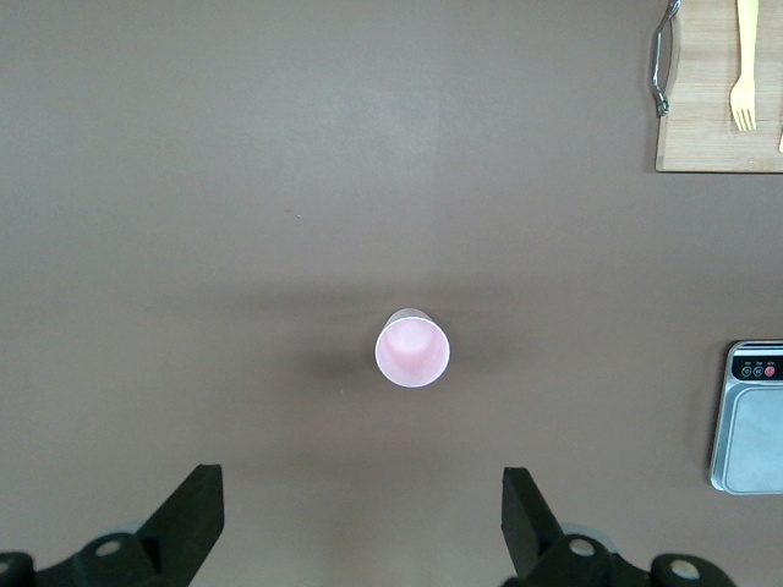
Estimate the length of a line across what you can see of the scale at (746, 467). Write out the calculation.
True size: about 19.8 cm
Edges: (746, 341), (746, 494)
Size in pixels = 494 - 341 = 153 px
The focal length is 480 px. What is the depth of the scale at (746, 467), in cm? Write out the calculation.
Distance = focal length * true size / size in pixels = 480 * 19.8 / 153 = 62.1 cm
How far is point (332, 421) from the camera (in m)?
0.591
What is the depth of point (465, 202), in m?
0.541
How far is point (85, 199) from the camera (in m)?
0.525
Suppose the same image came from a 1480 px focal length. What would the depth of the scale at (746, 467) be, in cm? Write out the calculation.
Distance = focal length * true size / size in pixels = 1480 * 19.8 / 153 = 191.5 cm
